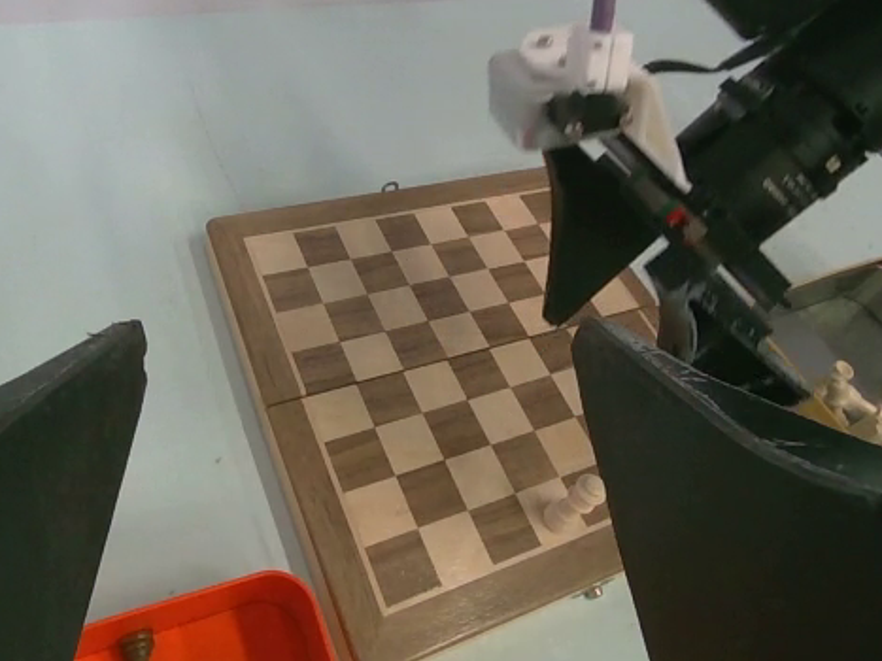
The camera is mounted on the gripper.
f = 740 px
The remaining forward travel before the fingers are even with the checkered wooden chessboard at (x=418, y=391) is 12.5 cm.
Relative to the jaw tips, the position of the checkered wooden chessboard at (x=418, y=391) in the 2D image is lower.
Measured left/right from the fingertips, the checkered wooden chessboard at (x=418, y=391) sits 3.2 cm right.
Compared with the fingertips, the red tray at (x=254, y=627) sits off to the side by 5.3 cm left.
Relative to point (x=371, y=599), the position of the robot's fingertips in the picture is higher.
